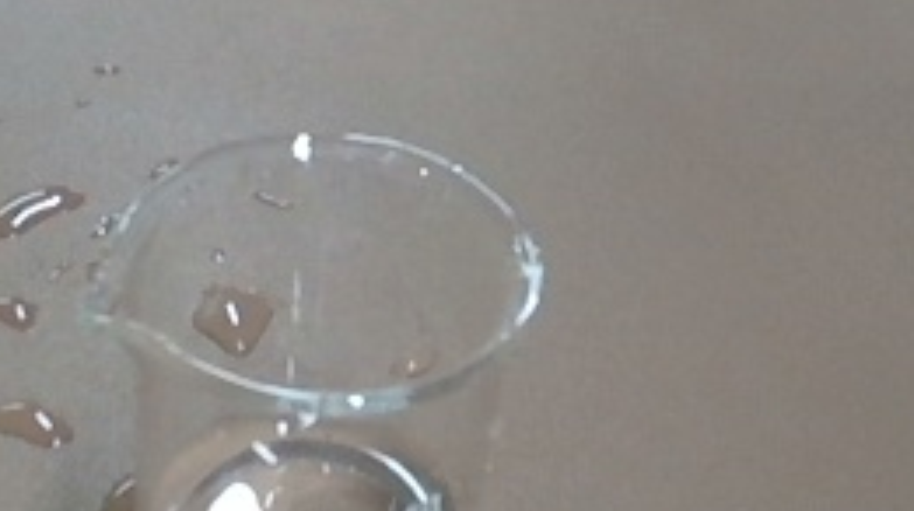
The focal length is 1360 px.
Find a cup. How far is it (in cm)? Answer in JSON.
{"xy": [316, 295], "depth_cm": 24.5}
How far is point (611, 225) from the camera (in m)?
0.274
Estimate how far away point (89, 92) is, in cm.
29.3
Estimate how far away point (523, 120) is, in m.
0.303
